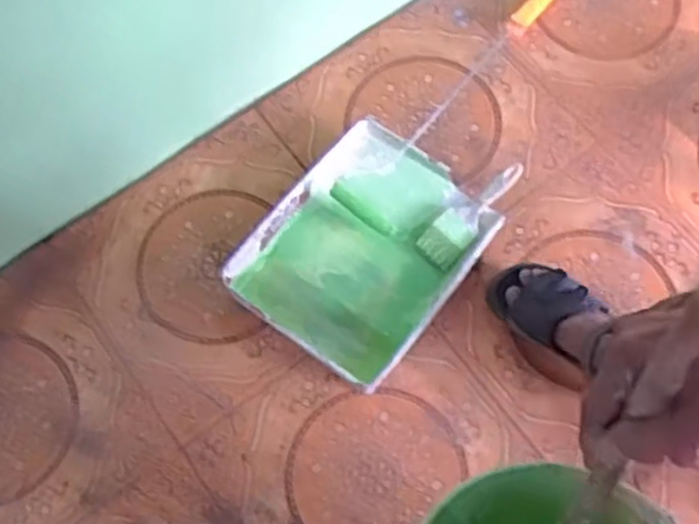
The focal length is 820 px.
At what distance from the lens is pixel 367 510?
1141 mm

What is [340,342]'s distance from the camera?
124.5cm

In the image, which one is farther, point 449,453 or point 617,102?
point 617,102

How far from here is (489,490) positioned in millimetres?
609

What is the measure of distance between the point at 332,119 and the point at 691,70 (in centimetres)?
60.6

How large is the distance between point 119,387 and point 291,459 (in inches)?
11.14

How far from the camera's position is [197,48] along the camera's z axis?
55.62 inches

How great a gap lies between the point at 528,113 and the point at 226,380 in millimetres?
656

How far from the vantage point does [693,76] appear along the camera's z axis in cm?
137.4

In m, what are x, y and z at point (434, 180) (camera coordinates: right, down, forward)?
(0.132, -0.127, 1.277)

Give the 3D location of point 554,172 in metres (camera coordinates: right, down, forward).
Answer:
(0.329, -0.144, 1.322)

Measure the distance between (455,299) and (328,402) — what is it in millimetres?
244

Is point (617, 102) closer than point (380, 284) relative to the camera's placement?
No

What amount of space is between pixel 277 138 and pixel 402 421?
0.513 metres

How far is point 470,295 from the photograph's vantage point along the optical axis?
1.240 m

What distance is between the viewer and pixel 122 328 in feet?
4.157

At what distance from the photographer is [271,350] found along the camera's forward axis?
122.5cm

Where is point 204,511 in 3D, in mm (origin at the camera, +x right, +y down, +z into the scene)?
(-204, 349, 1148)

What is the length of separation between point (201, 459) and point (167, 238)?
0.361 m

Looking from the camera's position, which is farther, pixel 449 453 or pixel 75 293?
pixel 75 293

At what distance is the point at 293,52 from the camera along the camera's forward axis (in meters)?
1.537
